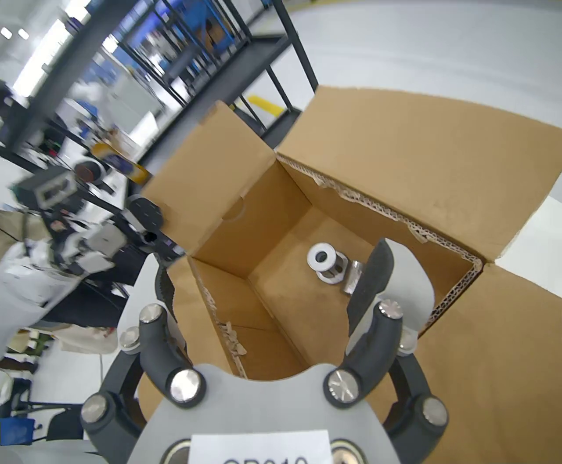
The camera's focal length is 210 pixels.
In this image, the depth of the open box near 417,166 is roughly 7.8 in.
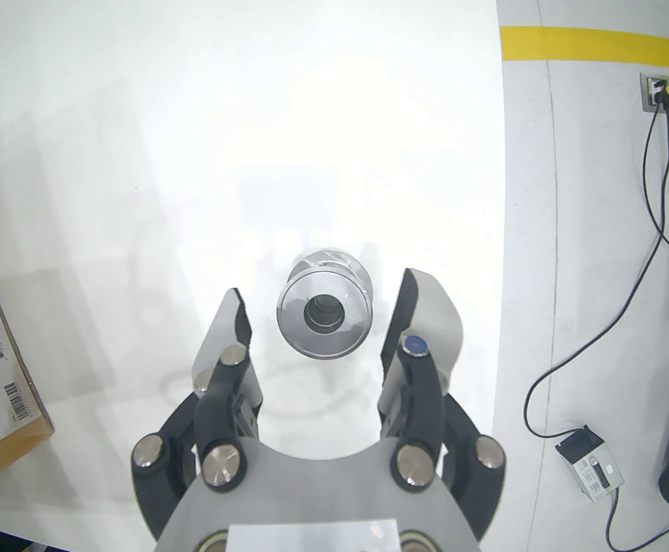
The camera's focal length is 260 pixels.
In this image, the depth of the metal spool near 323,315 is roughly 5.3 in.
